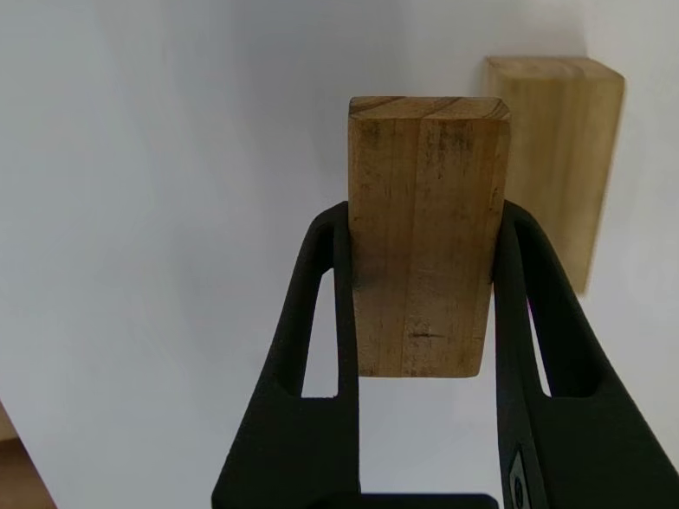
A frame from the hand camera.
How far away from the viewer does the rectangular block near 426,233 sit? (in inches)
4.6 inches.
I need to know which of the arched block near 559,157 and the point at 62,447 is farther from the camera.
The point at 62,447.
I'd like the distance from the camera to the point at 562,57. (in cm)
17.4 centimetres.
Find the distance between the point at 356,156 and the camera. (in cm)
11.1 centimetres.
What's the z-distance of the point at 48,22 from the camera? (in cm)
18.1 centimetres.
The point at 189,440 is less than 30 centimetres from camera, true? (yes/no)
Yes.
